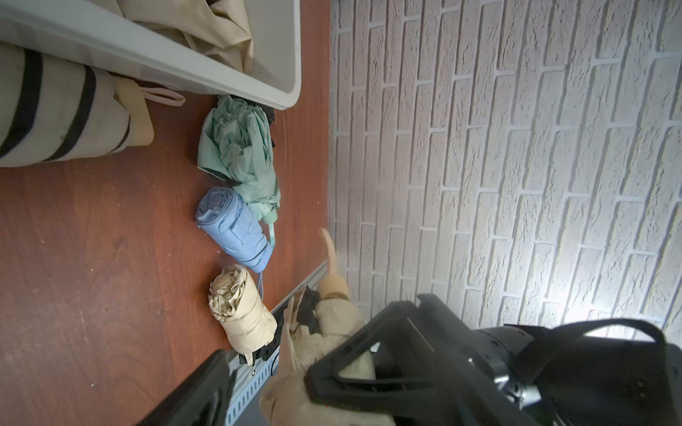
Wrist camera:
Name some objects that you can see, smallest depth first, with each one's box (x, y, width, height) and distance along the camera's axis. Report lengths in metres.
white plastic bin: [0, 0, 301, 109]; 0.091 m
green folded umbrella: [197, 95, 84, 130]; 0.291 m
blue folded umbrella: [196, 187, 77, 86]; 0.299 m

